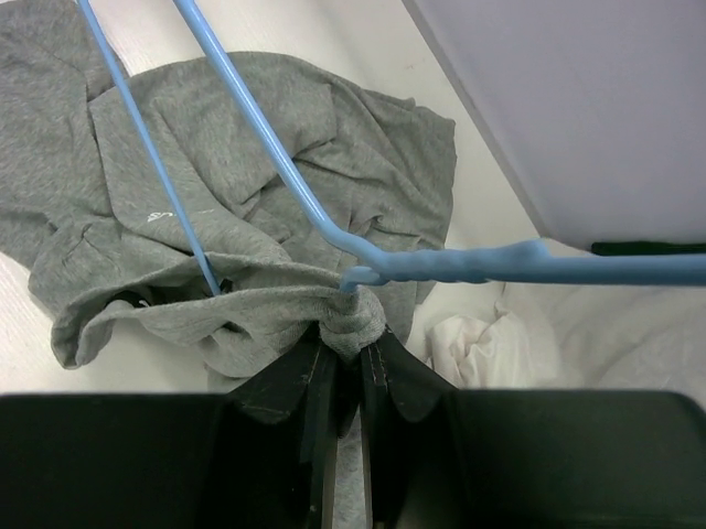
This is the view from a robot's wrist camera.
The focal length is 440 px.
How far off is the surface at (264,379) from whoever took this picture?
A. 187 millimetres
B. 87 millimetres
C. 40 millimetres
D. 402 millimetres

B

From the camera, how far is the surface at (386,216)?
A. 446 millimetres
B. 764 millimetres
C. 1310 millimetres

A

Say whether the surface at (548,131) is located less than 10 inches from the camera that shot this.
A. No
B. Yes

A

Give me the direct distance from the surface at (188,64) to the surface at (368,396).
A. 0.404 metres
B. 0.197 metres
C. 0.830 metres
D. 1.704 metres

A

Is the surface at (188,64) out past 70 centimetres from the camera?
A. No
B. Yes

A

